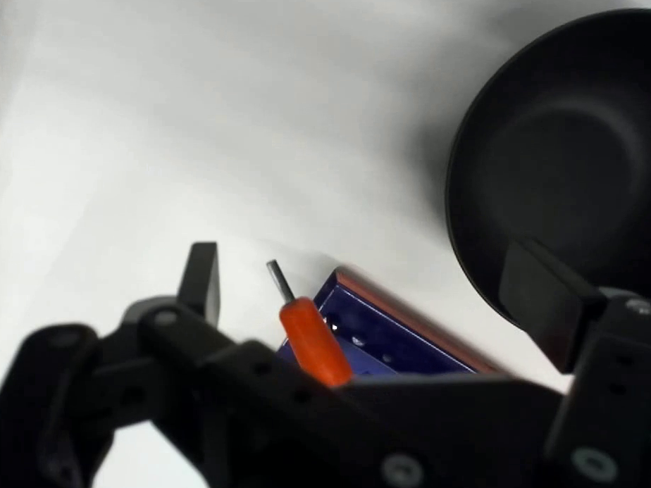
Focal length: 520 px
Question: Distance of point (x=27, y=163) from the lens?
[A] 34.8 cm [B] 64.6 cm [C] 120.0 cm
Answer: A

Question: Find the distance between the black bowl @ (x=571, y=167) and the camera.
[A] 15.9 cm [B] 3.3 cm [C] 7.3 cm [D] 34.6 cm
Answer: D

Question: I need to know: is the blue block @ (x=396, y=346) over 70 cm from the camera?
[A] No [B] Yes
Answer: A

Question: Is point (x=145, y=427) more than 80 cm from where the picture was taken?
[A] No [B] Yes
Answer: A

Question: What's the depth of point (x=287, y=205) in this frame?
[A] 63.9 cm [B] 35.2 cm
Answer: B

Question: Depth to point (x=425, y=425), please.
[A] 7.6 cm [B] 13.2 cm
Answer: A

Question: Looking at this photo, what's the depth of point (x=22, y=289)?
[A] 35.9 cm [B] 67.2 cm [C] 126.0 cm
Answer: A

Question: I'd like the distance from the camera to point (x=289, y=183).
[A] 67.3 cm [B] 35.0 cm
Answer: B

